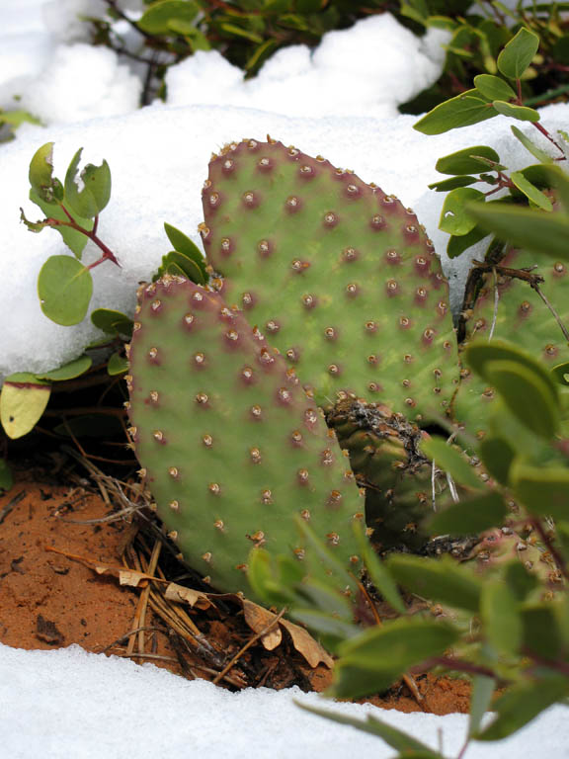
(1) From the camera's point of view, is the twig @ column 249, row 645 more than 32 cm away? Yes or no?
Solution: Yes
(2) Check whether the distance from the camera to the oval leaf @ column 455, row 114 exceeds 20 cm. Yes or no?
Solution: Yes
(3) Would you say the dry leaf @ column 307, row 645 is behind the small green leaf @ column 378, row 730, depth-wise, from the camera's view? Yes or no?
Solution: Yes
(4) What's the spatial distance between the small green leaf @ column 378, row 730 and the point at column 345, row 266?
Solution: 25.5 cm
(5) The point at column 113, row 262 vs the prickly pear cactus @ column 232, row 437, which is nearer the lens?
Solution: The prickly pear cactus @ column 232, row 437
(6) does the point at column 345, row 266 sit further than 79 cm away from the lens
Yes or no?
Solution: No
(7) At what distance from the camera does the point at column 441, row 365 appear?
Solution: 56.3 cm
